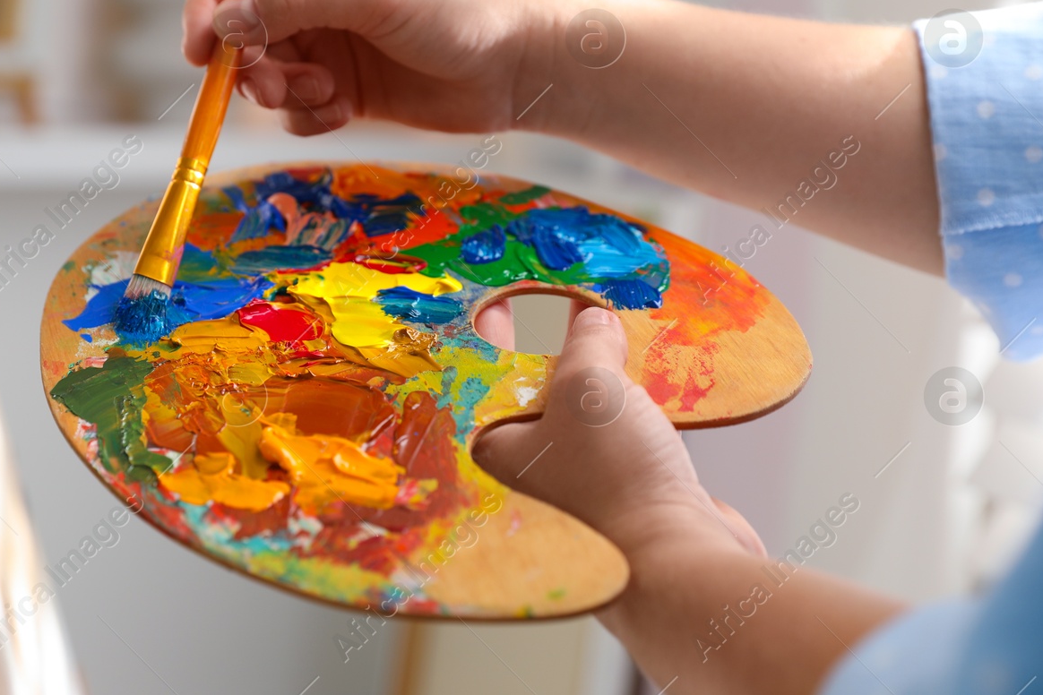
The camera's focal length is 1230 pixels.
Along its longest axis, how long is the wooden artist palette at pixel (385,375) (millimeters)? My estimate is 251 millimeters.
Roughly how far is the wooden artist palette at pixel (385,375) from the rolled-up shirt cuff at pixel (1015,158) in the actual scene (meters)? Best guess: 0.252 meters.
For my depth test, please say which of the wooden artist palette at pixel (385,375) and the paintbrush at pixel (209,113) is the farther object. The paintbrush is the farther one.
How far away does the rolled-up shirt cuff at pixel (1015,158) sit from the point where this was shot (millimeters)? Around 460 millimeters.
